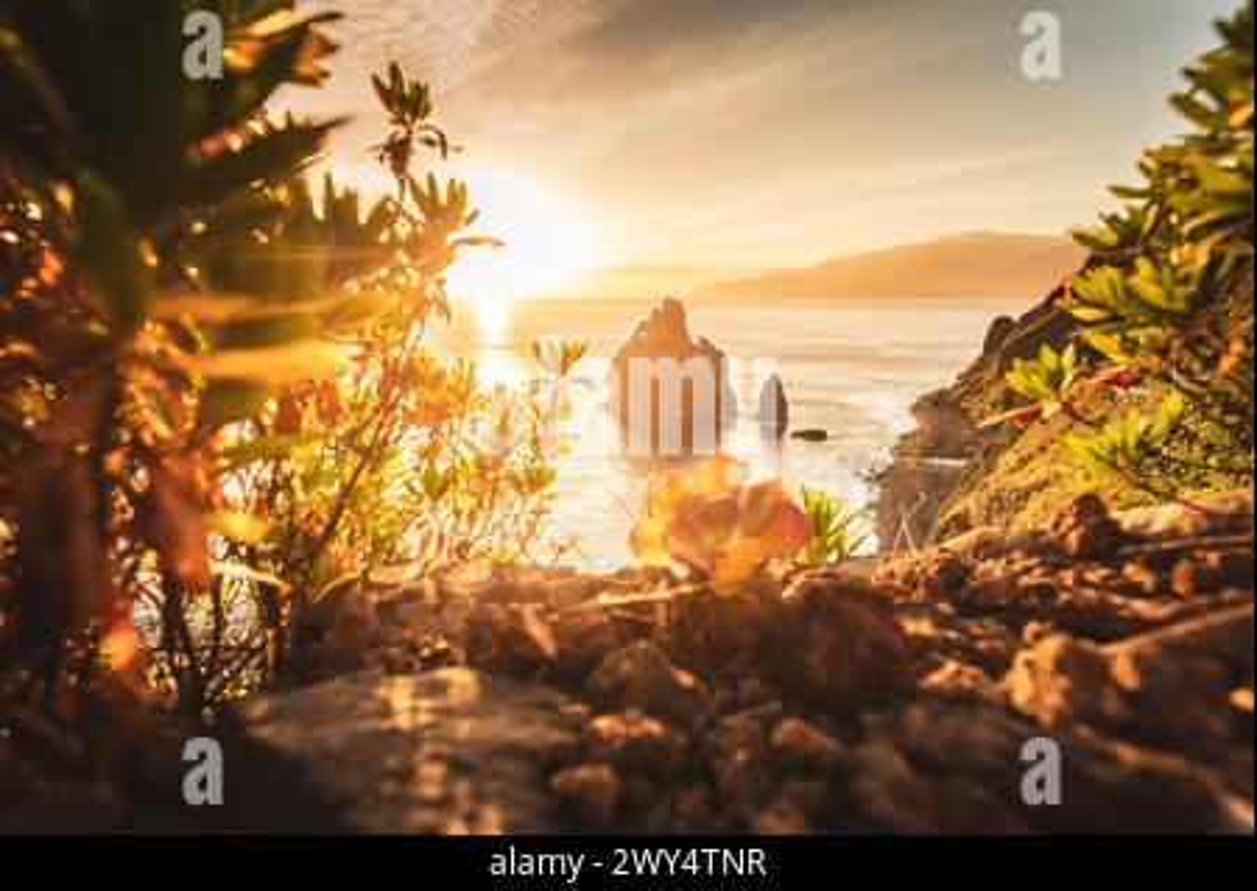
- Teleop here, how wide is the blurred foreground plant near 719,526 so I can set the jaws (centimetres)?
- To grasp the blurred foreground plant near 719,526, the gripper must open about 11.4 centimetres.
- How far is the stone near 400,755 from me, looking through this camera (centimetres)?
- The camera sees the stone near 400,755 at a depth of 45.0 centimetres.
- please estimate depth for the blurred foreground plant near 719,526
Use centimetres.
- The blurred foreground plant near 719,526 has a depth from the camera of 53.5 centimetres.
